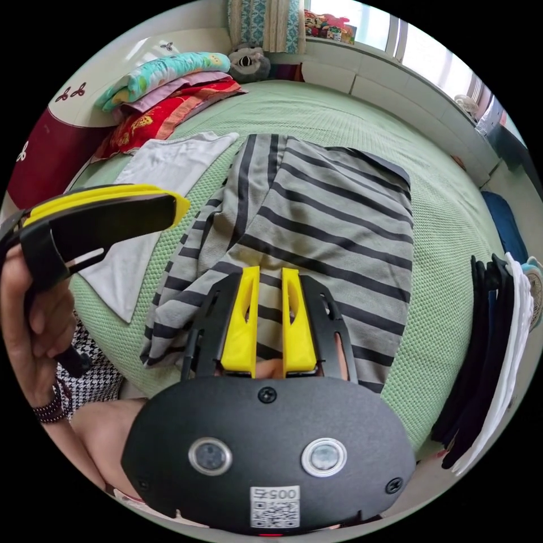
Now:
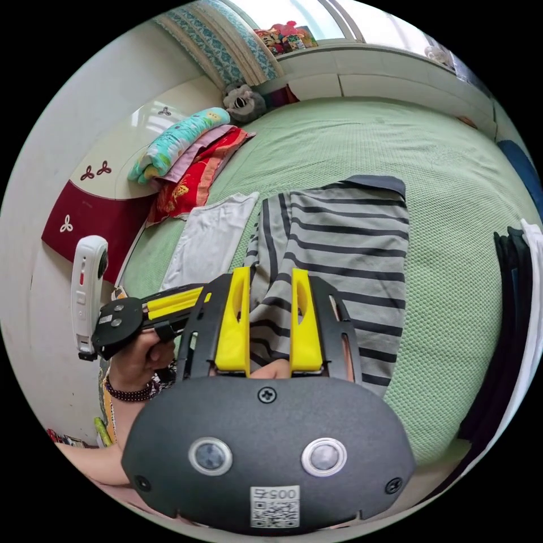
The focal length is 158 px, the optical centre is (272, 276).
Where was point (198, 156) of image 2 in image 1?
[178, 91]
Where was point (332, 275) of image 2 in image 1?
[330, 246]
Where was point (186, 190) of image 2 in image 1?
[149, 121]
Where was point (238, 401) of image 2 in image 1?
on the gripper
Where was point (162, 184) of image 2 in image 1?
[125, 115]
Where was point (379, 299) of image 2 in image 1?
[385, 287]
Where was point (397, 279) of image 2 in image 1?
[407, 267]
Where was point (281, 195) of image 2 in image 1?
[275, 136]
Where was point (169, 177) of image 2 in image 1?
[137, 106]
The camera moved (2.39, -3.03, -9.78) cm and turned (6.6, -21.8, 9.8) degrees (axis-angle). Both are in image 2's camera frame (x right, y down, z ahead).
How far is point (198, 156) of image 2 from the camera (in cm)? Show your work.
In image 1: (178, 91)
Lens distortion: too large to triangulate
Depth ≈ 54.7 cm
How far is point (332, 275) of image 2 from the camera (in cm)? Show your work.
In image 1: (330, 246)
Lens distortion: small
Without the rotation = (330, 246) rotated by (-6.6, 21.8, -9.8) degrees = (405, 242)
Shift in x = 405 - 332 = 73 px
Pixels from centre = 405 - 272 = 133 px
Depth = (focal length × move right - pixels from centre × move ahead) / shift = (158 × 2.39 - 133 × (-9.78)) / 73 = (377.62 - (-1300.74)) / 73 = 1678.36 / 73 = 23.0 cm
